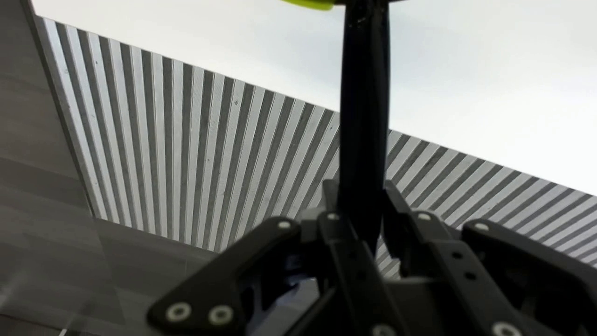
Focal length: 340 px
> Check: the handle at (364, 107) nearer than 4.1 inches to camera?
No.
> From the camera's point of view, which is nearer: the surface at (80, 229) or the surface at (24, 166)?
surface at (24, 166)
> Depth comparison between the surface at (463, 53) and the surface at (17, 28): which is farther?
surface at (17, 28)
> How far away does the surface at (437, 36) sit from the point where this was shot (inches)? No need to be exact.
9
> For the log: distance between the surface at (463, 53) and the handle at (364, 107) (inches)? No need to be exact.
6
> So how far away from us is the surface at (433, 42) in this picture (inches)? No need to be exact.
9
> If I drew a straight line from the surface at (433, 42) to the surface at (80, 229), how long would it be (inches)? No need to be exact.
99
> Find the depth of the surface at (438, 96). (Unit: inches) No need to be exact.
10
